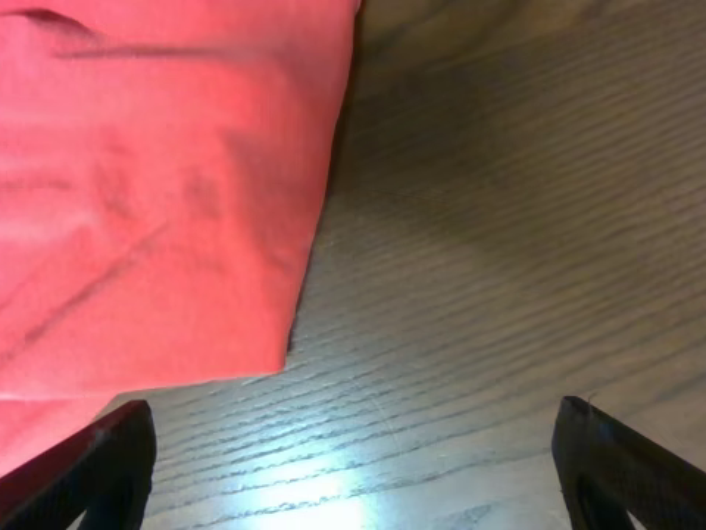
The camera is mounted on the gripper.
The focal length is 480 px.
Input: Depth estimate for pixel (339, 377), please.
a: 20.3 centimeters
b: 31.9 centimeters
c: 49.9 centimeters
Output: a: 20.3 centimeters
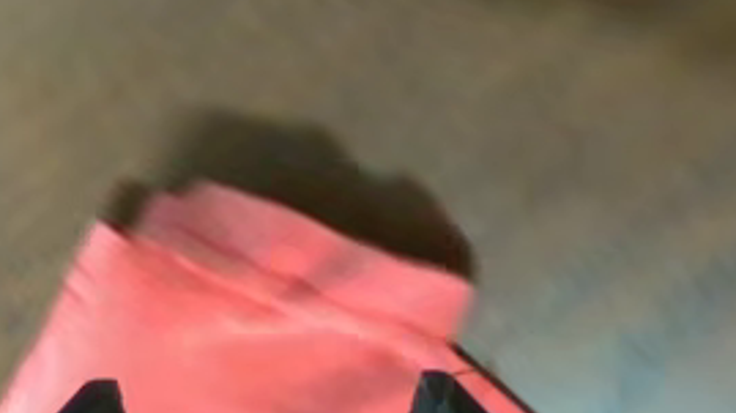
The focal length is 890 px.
Input: Depth estimate for pixel (589, 318), please.
a: 11.5 centimeters
b: 17.0 centimeters
Output: b: 17.0 centimeters
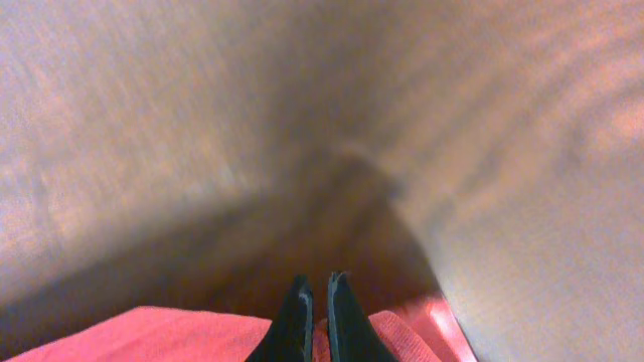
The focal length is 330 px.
Input: Depth estimate for pixel (15, 141), please.
a: 36.0 centimeters
b: 76.0 centimeters
c: 17.1 centimeters
d: 160.4 centimeters
Output: c: 17.1 centimeters
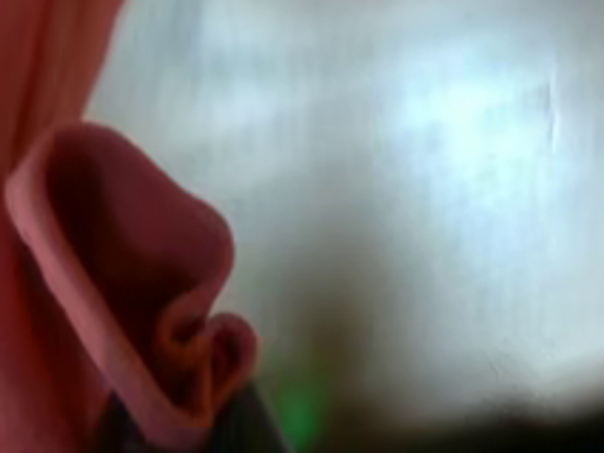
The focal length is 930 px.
Input: Depth estimate for pixel (357, 223), please.
a: 17.4 centimeters
b: 28.2 centimeters
Output: b: 28.2 centimeters
